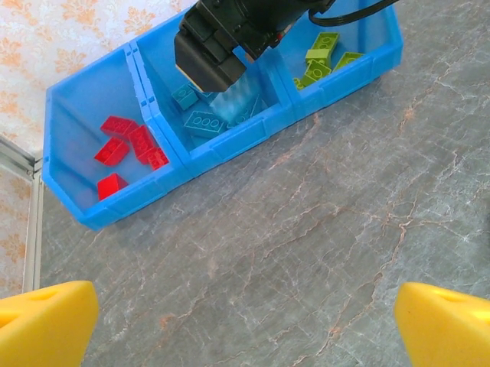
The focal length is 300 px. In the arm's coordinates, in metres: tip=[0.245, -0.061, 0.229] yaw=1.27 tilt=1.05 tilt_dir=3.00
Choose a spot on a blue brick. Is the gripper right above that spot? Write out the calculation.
Blue brick: at (207, 125)
Spot straight below the gripper: (317, 349)
Offset right in the picture: about -0.116 m
Offset up in the picture: about 0.289 m
Picture right, in the arm's axes = (cos(yaw), sin(yaw)) = (cos(1.27), sin(1.27)) = (0.296, 0.955)
Picture up, in the arm's axes = (-sin(yaw), cos(yaw)) = (-0.955, 0.296)
Move = offset right * picture right + offset up * picture up = -0.116 * (0.296, 0.955) + 0.289 * (-0.955, 0.296) = (-0.310, -0.025) m
Goal = tip + move = (0.245, -0.061) + (-0.310, -0.025) = (-0.065, -0.086) m
Length of the move = sqrt((-0.310)^2 + (-0.025)^2) = 0.311 m
Lined up (within 0.02 m)? 0.311 >= 0.02, so no
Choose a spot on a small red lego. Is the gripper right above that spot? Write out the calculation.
Small red lego: at (109, 185)
Spot straight below the gripper: (317, 349)
Offset right in the picture: about -0.255 m
Offset up in the picture: about 0.209 m
Picture right, in the arm's axes = (cos(yaw), sin(yaw)) = (cos(1.27), sin(1.27)) = (0.296, 0.955)
Picture up, in the arm's axes = (-sin(yaw), cos(yaw)) = (-0.955, 0.296)
Move = offset right * picture right + offset up * picture up = -0.255 * (0.296, 0.955) + 0.209 * (-0.955, 0.296) = (-0.275, -0.182) m
Goal = tip + move = (0.245, -0.061) + (-0.275, -0.182) = (-0.030, -0.243) m
Length of the move = sqrt((-0.275)^2 + (-0.182)^2) = 0.330 m
Lined up (within 0.02 m)? 0.330 >= 0.02, so no
